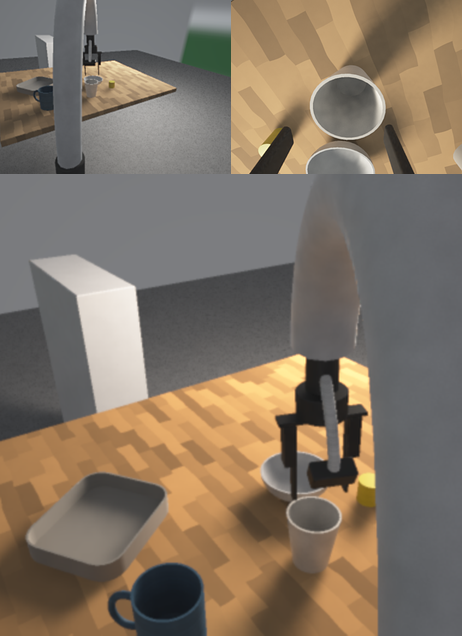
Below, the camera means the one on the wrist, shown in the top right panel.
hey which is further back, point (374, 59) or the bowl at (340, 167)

The bowl at (340, 167), by depth.

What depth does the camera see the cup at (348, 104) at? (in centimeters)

It's roughly 20.3 centimeters from the lens.

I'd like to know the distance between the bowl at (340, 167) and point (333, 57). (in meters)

Close to 0.236 meters.

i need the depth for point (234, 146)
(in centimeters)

That's 29.6 centimeters.

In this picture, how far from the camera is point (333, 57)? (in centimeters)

It's roughly 20.7 centimeters from the lens.

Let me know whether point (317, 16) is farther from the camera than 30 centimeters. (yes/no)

no

